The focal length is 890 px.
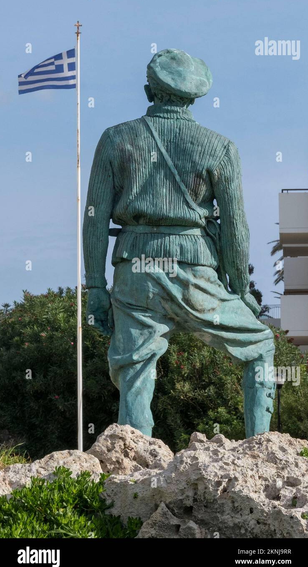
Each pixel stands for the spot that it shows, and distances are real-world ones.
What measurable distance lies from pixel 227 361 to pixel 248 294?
23.2 feet

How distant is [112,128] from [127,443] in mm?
2367

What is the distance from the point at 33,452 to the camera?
13.8 m

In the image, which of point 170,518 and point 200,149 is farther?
point 200,149

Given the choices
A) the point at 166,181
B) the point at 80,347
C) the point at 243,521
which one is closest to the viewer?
the point at 243,521

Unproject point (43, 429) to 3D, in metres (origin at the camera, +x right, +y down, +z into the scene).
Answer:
(-1.81, 2.38, 14.43)

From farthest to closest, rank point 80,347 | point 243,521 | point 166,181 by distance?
point 80,347
point 166,181
point 243,521

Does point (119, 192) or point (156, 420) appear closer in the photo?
point (119, 192)

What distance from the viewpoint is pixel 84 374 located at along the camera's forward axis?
14083 millimetres

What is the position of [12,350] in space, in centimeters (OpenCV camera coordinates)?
(-238, 112, 1486)

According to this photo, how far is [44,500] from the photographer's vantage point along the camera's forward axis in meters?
4.27

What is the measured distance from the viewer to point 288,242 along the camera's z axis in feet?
120

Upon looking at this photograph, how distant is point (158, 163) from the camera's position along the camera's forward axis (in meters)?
6.10

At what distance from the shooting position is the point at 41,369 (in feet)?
47.8

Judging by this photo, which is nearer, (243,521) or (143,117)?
(243,521)

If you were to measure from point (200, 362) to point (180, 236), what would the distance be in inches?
293

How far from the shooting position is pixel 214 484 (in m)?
3.99

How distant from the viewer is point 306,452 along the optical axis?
499 centimetres

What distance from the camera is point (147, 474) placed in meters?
4.39

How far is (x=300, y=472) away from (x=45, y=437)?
10500mm

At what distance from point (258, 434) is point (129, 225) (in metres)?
2.09

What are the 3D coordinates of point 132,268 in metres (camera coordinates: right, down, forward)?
(-0.15, -0.10, 6.14)

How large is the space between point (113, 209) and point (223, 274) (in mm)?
918
